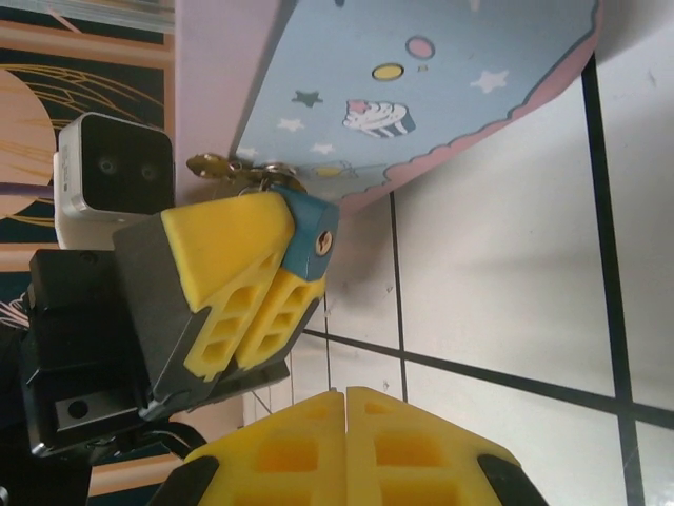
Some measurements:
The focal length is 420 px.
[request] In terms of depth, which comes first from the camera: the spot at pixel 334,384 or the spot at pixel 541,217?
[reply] the spot at pixel 541,217
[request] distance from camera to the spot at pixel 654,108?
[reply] 8.5 cm
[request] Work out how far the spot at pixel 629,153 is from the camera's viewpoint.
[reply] 9.0 cm
